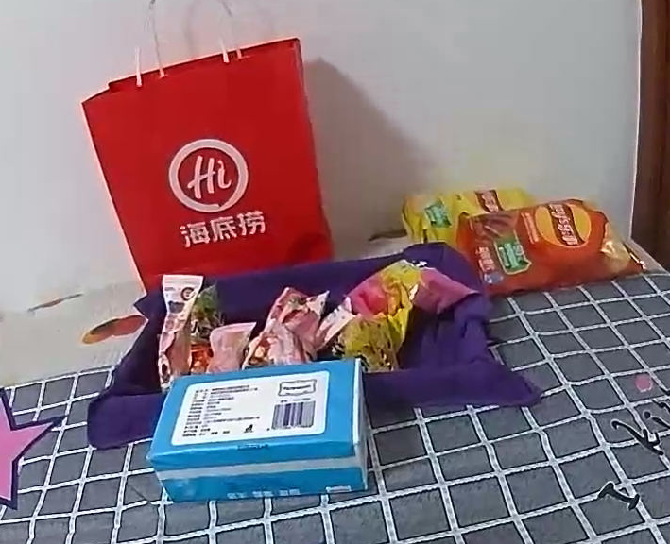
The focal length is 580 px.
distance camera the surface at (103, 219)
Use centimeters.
About 74.4 cm
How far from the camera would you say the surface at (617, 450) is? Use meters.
About 0.383 m
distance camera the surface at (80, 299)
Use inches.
About 30.0 in
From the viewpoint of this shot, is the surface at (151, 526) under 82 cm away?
Yep
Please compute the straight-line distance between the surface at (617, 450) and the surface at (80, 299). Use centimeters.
About 69.0 cm
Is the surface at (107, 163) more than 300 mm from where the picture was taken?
Yep
